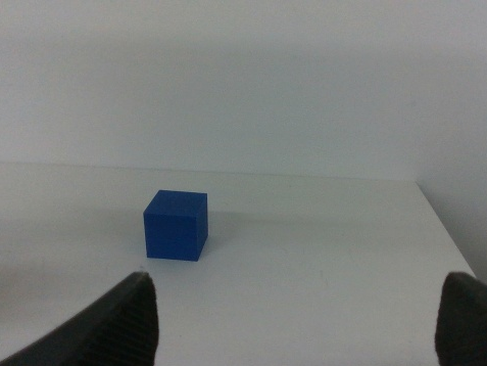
1. How far to the left or right of where the gripper is pointing is the blue cube near 176,225? I need it in metres. Digits only. Count right as positive.
-0.098
2. How far must I push the gripper forward so the fingertips line up with the blue cube near 176,225? I need it in metres. Digits only.
0.294
